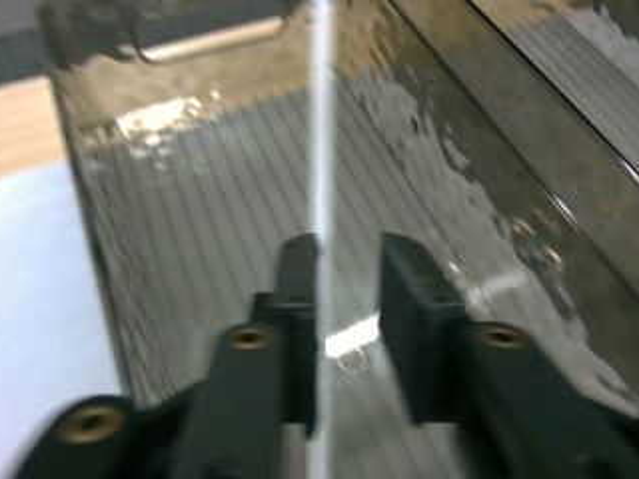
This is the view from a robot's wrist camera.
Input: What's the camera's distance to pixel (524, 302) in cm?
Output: 18.6
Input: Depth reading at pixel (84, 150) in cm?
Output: 16.6
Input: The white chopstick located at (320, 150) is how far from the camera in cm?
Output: 24.9
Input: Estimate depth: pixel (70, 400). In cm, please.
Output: 17.9
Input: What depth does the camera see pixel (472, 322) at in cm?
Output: 7.7
